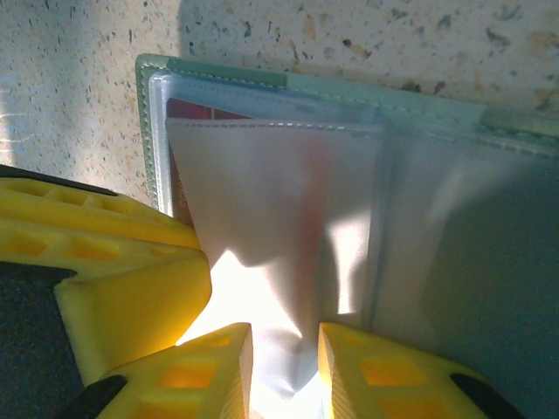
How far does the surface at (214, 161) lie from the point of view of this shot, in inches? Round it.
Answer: The surface at (214, 161) lies at roughly 4 inches from the camera.
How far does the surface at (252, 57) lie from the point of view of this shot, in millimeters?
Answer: The distance from the camera to the surface at (252, 57) is 89 millimeters.
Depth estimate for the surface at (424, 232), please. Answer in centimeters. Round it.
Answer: The estimated depth of the surface at (424, 232) from the camera is 7 centimeters.
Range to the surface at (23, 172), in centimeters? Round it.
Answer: From where the picture was taken, the surface at (23, 172) is about 11 centimeters away.
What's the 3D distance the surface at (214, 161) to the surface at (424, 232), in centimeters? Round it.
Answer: The distance from the surface at (214, 161) to the surface at (424, 232) is 5 centimeters.
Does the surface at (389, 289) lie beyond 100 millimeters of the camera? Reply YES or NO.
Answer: NO
